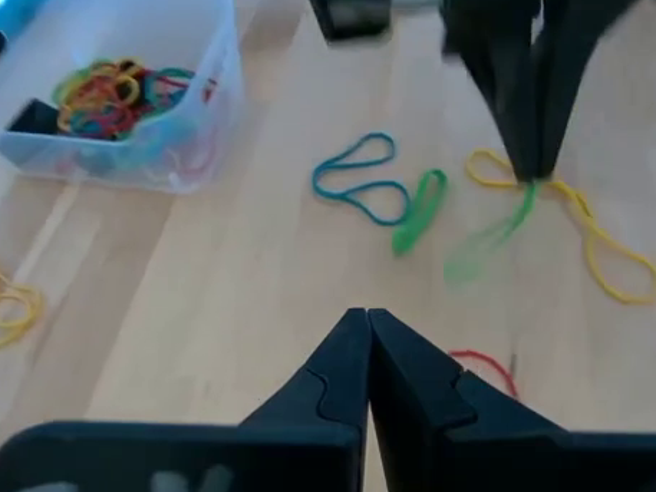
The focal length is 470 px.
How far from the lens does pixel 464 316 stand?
283mm

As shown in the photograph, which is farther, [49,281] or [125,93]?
[125,93]

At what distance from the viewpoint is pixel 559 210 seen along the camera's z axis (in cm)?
31.9

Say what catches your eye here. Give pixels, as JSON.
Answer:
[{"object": "clear bin", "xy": [224, 43]}, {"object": "green band", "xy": [485, 246]}]

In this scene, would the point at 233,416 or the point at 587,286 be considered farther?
the point at 587,286

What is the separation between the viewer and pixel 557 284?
0.954 feet

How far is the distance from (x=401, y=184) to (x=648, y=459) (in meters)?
0.307

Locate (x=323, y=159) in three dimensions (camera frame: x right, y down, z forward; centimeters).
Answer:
(-0.4, -6.5, 35.3)

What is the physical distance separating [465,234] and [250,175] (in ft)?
0.527

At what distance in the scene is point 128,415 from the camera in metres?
0.262

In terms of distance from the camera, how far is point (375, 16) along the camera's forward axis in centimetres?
20.9

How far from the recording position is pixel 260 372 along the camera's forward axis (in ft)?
0.892

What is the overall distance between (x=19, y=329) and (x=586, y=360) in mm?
349

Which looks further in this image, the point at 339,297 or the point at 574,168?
the point at 574,168

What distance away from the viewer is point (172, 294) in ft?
0.987

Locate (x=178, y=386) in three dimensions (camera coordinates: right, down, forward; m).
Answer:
(-0.088, 0.083, 0.270)

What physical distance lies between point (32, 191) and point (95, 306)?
12.5cm

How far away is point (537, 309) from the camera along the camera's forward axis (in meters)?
0.283
